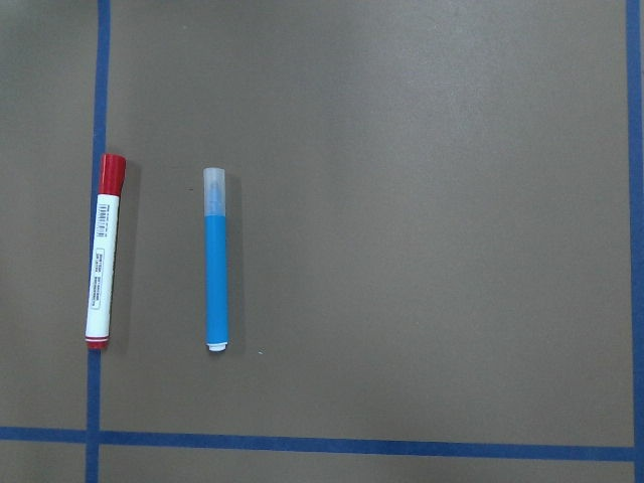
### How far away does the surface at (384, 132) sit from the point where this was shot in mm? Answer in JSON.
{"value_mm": 347}

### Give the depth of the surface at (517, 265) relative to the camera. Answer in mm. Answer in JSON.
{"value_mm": 334}

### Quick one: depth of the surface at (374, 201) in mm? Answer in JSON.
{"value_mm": 344}

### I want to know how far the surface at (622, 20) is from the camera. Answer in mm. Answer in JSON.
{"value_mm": 339}

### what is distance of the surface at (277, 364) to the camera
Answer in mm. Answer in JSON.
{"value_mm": 342}

